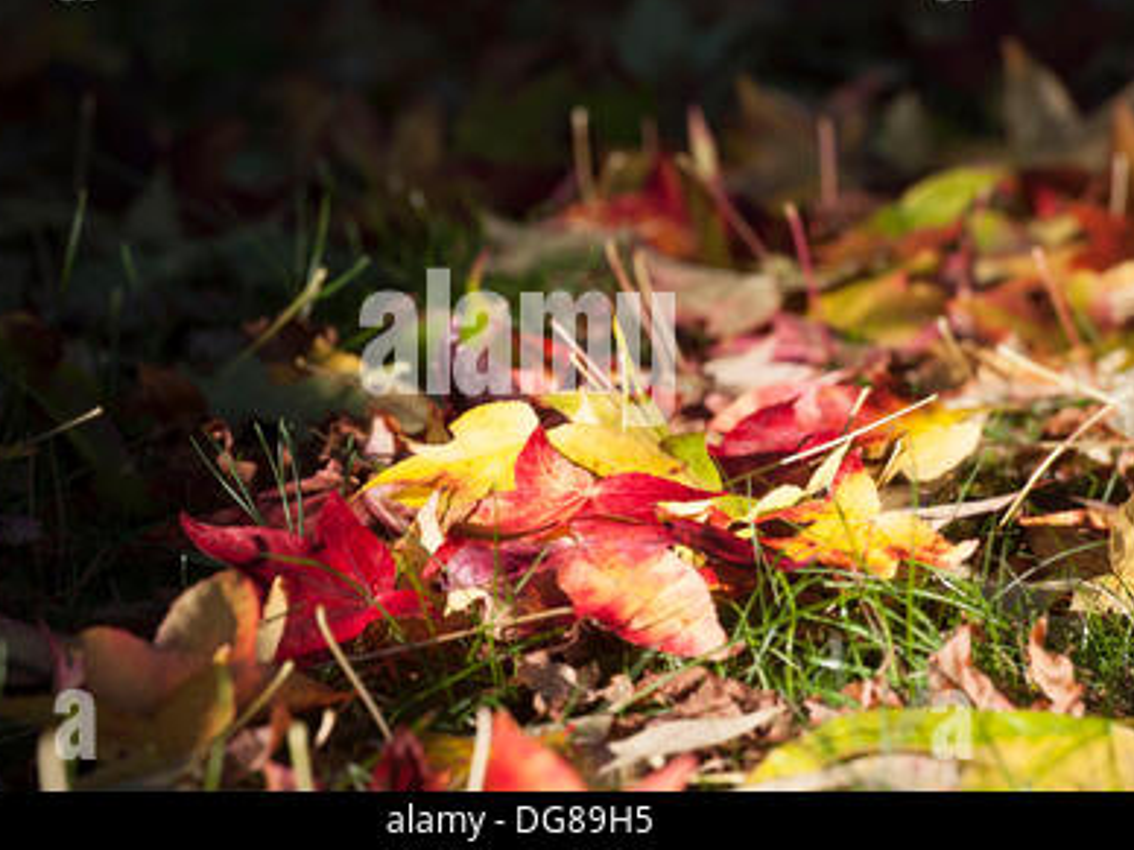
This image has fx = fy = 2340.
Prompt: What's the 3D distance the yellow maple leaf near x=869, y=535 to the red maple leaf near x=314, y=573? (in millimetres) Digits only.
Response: 177

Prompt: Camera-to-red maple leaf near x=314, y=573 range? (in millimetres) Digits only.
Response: 740

